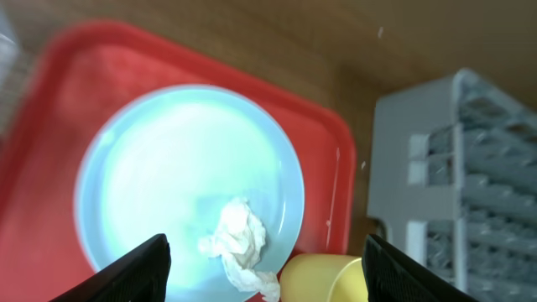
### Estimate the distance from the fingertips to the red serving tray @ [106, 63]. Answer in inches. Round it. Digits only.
8

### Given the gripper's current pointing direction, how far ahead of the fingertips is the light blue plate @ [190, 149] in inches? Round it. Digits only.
6

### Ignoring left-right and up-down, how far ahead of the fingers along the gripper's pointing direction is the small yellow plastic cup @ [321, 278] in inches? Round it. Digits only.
3

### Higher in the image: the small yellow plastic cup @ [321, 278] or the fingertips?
the fingertips

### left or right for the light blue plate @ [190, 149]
left

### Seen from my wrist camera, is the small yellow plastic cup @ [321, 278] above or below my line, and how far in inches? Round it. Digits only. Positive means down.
4

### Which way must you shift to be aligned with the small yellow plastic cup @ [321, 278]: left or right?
right

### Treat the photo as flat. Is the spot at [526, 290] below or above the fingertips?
below

